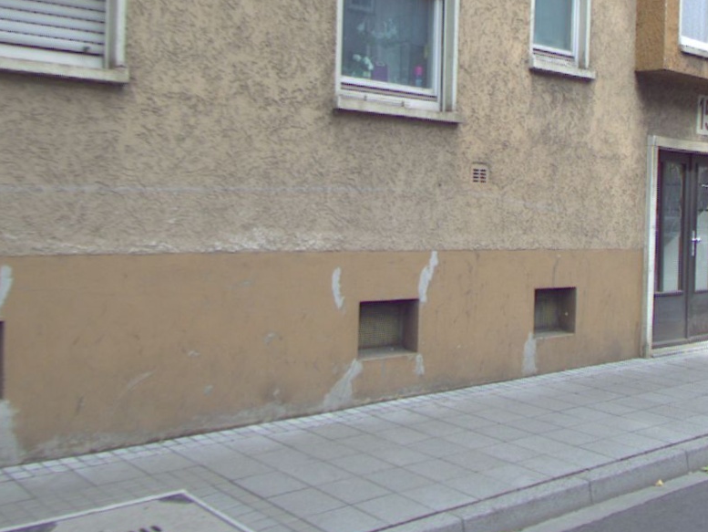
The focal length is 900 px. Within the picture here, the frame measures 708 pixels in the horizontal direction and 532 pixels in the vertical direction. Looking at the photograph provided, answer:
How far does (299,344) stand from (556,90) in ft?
10.6

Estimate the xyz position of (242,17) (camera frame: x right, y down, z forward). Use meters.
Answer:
(-0.68, -1.46, 5.45)

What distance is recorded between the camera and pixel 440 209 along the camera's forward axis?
21.9ft

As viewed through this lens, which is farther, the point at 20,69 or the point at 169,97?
the point at 169,97

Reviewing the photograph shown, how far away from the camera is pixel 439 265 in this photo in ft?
22.1

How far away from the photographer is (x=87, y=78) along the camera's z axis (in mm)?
4831

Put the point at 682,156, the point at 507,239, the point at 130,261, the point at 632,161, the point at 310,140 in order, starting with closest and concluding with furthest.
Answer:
1. the point at 130,261
2. the point at 310,140
3. the point at 507,239
4. the point at 632,161
5. the point at 682,156

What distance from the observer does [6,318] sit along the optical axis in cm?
464

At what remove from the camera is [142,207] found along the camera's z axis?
201 inches

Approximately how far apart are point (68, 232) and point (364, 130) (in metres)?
2.19

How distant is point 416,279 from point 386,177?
78cm

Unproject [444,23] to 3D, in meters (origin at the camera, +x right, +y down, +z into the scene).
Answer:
(0.68, -1.76, 6.75)

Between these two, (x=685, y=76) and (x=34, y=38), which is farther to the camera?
(x=685, y=76)

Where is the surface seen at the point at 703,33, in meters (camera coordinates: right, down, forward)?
(3.39, -2.17, 8.68)

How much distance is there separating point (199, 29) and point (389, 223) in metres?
1.92

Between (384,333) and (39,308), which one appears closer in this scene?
(39,308)

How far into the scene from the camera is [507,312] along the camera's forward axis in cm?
725

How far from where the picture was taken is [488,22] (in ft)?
22.6

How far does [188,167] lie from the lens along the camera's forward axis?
208 inches

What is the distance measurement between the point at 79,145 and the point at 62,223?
41 cm

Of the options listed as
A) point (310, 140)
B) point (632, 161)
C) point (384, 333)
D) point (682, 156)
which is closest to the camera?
point (310, 140)

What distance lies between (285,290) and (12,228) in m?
1.79

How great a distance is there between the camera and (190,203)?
5318 mm
